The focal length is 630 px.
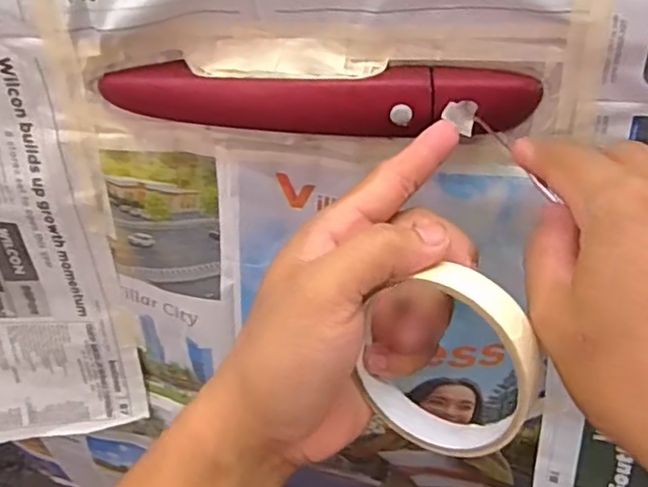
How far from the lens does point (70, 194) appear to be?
0.404m

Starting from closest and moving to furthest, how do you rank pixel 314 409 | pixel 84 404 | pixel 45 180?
pixel 314 409
pixel 45 180
pixel 84 404

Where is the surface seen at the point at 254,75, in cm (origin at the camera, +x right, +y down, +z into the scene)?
(-3.7, -8.9, 33.6)

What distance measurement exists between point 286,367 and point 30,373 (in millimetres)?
337

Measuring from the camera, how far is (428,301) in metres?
0.291

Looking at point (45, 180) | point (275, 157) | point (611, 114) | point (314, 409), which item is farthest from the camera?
point (45, 180)

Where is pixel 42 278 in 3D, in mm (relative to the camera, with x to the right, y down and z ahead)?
(-201, 25, 453)

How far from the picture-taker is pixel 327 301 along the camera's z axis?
0.796 feet

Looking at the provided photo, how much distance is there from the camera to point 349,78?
0.325m

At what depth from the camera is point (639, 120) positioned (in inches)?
12.43

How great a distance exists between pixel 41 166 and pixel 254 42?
0.160 metres

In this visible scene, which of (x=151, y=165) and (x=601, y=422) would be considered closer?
(x=601, y=422)

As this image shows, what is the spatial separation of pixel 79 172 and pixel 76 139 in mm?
22

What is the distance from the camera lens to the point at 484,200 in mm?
352

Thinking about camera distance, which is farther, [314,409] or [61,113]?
[61,113]

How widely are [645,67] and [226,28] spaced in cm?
20.9

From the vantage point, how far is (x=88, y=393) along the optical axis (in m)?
0.511

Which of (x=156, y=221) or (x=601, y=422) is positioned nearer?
(x=601, y=422)

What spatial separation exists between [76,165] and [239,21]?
14.2 centimetres

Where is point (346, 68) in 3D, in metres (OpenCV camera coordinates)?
(0.011, -0.090, 0.326)

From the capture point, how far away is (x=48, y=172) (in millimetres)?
396

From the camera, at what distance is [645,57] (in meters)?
0.296

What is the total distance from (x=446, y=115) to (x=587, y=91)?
71 mm
